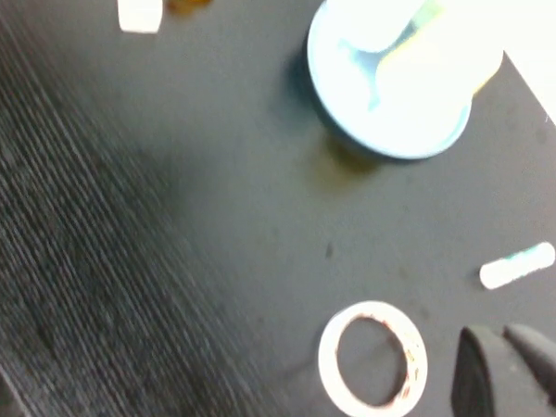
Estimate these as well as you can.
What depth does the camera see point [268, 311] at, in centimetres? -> 48 centimetres, roughly.
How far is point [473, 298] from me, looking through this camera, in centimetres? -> Depth: 55 centimetres.
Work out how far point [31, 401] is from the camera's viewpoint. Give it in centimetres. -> 40 centimetres.
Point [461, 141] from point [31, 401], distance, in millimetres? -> My estimate is 479 millimetres.
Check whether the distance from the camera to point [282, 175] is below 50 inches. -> yes
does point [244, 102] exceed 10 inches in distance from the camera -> yes
